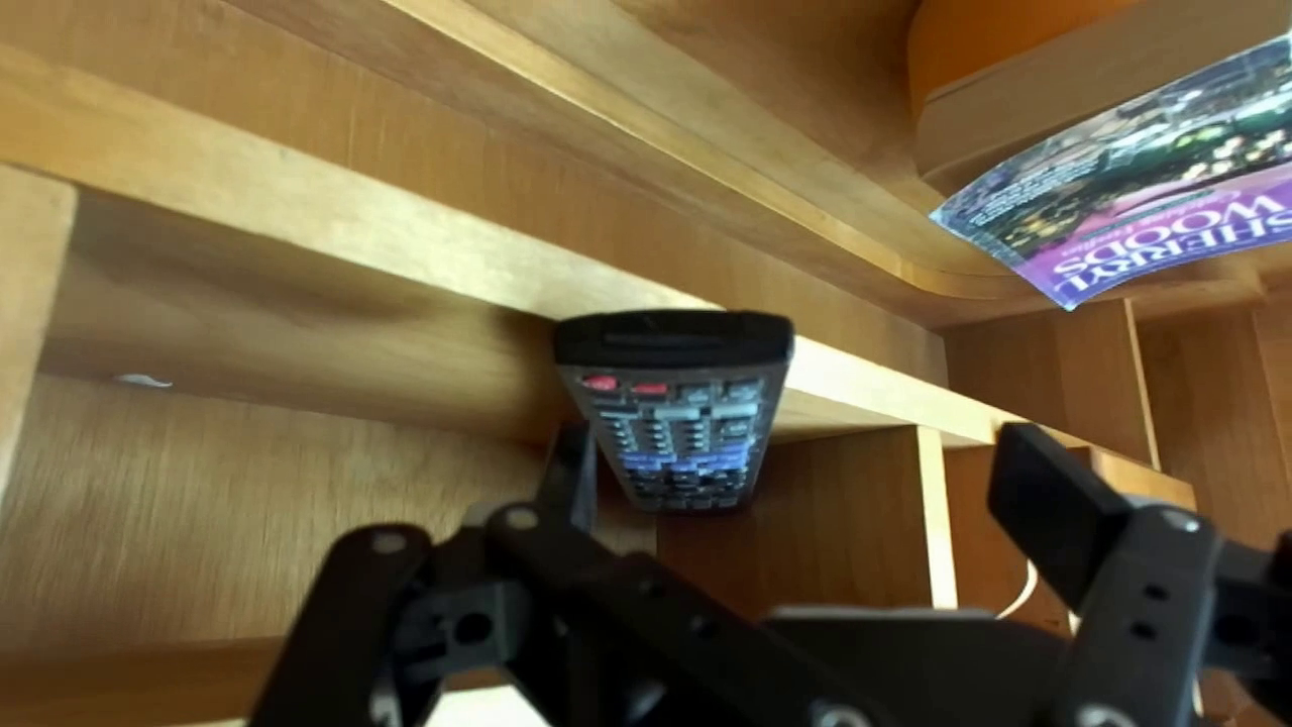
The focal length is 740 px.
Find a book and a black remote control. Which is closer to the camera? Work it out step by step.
Book: pixel (1151, 190), depth ≈ 27.5 cm
Black remote control: pixel (670, 372), depth ≈ 13.8 cm
Depths: 13.8 < 27.5
Closer to the camera: black remote control
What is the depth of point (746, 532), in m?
0.326
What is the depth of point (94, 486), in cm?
21.4
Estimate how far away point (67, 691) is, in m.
0.171
